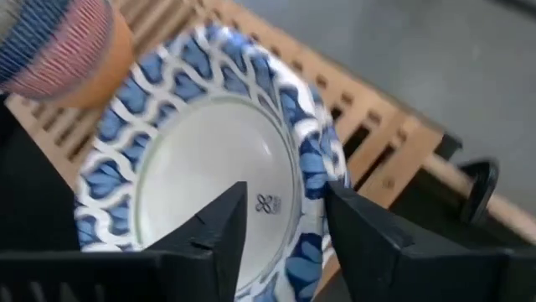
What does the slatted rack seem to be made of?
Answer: Light-coloured wood
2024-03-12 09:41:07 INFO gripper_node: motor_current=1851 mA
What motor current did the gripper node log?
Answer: The gripper node logged a motor current of 1851 mA.
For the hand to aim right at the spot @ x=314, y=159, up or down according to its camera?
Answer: up
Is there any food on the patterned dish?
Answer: No, it's empty.
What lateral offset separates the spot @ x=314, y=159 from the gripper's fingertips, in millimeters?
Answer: right 9 millimetres
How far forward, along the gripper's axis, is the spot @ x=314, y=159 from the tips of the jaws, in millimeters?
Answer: 10 millimetres
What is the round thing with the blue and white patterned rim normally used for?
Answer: It is normally used for serving or eating food.
